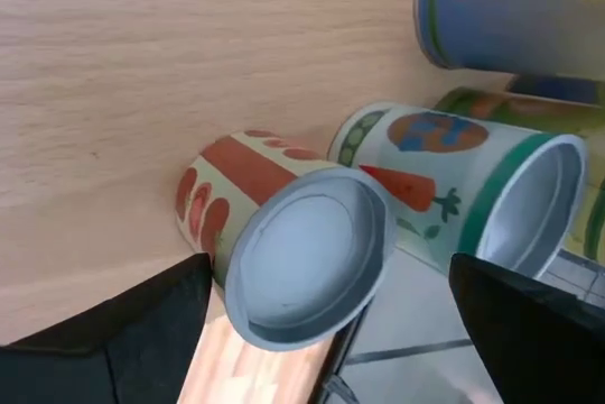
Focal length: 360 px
If this photo were rotated a quarter turn clockwise, which part would the carrot-label can seen at column 439, row 202 end up in, bottom or top? bottom
To bring the red-patterned can seen at column 284, row 240 horizontally closer to the carrot-label can seen at column 439, row 202, is moving it rightward in the image the wrong way? no
